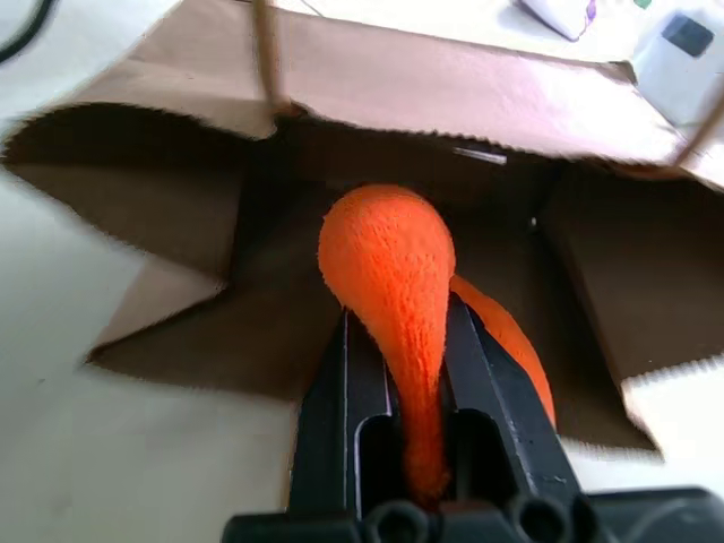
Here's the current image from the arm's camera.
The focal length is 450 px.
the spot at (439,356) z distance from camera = 6.4 centimeters
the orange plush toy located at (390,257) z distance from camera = 6.9 centimeters
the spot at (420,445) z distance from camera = 6.0 centimeters
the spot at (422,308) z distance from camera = 6.6 centimeters
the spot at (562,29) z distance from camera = 42.5 centimeters
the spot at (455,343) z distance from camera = 6.7 centimeters
